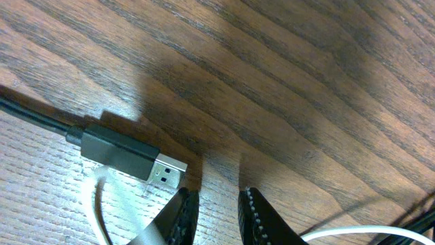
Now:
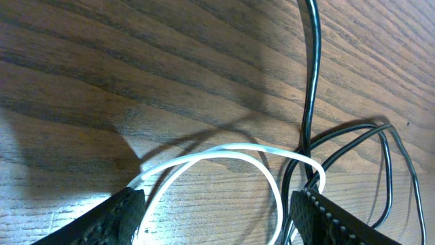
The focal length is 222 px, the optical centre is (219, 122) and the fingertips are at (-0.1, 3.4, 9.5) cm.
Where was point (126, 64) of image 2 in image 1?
[321, 115]
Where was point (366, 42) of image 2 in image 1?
out of view
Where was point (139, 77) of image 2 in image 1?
[326, 128]
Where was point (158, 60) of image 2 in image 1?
[346, 117]
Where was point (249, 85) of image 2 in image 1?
[416, 156]
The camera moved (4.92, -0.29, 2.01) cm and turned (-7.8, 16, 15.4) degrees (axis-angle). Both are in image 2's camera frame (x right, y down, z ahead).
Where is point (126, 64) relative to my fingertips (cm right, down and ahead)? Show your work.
Match in image 1: (321, 115)
Lens distortion: small
With the camera's turn undone = (321, 115) rotated by (7.8, -16, -15.4) degrees = (246, 69)
Shift in x = 246 - 126 = 120 px
Pixels from centre = 246 - 219 = 27 px
Depth = (focal length × move right - pixels from centre × move ahead) / shift = (222 × 4.92 - 27 × 2.01) / 120 = (1092.24 - 54.27) / 120 = 1037.97 / 120 = 8.6 cm
Right of the camera = (x - centre x) × depth / focal length = (126 - 219) × 8.6 / 222 = -3.6 cm
Down from the camera = (y - centre y) × depth / focal length = (64 - 122) × 8.6 / 222 = -2.2 cm
Offset = (right, down, depth) - fingertips = (-3.6, -2.2, 8.6) - (-0.1, 3.4, 9.5) = (-3.5, -5.6, -0.9) cm
Between the fingers? no
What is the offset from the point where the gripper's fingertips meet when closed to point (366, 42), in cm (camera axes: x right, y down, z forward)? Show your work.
Match in image 1: out of view, so can't triangulate
Depth by eye ≈ 14.6 cm
Right of the camera ≈ 9.9 cm
Down from the camera ≈ -5.4 cm
Offset = (right, down, depth) - fingertips = (9.9, -5.4, 14.6) - (-0.1, 3.4, 9.5) = (10.0, -8.8, 5.1) cm
Between the fingers? no
